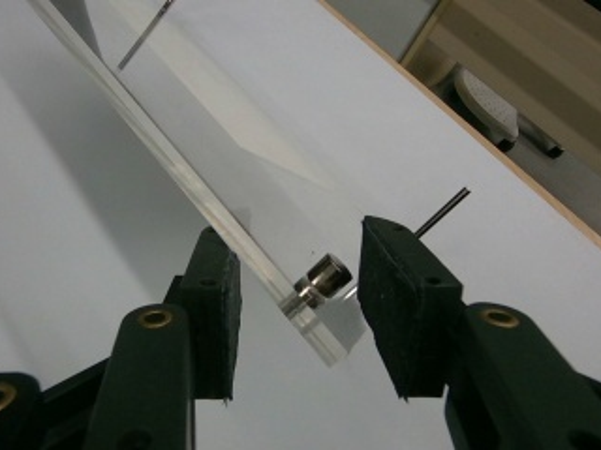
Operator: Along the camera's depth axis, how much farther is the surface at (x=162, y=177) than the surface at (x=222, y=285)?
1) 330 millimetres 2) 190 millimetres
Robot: 2)
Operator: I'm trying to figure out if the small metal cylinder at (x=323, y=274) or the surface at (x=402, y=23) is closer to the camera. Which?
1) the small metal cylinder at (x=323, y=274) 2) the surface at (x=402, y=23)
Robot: 1)
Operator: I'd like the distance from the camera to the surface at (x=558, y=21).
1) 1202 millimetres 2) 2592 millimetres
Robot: 1)
